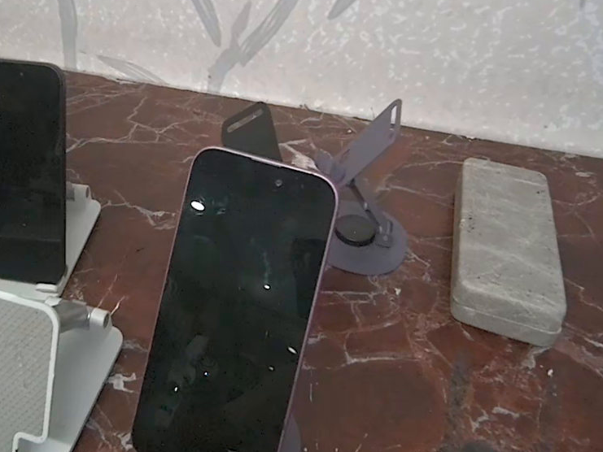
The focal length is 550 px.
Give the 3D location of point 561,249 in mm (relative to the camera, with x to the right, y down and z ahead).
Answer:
(203, 14, 496)

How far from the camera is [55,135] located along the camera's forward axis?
0.34 metres

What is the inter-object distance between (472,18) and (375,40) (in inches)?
3.86

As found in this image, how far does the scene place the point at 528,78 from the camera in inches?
24.41

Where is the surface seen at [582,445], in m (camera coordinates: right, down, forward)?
(0.156, 0.114, 0.367)

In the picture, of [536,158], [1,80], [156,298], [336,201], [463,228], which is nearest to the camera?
[336,201]

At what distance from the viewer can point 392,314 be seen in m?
0.42

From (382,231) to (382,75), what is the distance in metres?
0.24

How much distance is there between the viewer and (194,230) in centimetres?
25.7

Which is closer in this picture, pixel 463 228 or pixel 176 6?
pixel 463 228

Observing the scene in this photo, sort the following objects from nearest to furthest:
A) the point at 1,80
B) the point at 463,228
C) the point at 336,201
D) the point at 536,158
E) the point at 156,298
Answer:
the point at 336,201 < the point at 1,80 < the point at 156,298 < the point at 463,228 < the point at 536,158

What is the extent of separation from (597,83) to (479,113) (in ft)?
0.36

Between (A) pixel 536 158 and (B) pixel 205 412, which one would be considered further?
(A) pixel 536 158

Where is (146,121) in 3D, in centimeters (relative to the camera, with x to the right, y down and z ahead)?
(-17.2, -10.7, 57.3)

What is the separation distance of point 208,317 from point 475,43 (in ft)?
1.54

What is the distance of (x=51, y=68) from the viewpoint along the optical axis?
32.1 cm

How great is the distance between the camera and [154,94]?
620mm

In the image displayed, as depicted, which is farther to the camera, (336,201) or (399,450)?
(399,450)

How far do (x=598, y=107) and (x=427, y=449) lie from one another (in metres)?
0.43

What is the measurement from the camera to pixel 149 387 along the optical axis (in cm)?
26.5

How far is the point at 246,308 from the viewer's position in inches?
10.03

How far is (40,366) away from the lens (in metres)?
0.26

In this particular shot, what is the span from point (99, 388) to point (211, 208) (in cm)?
14.9
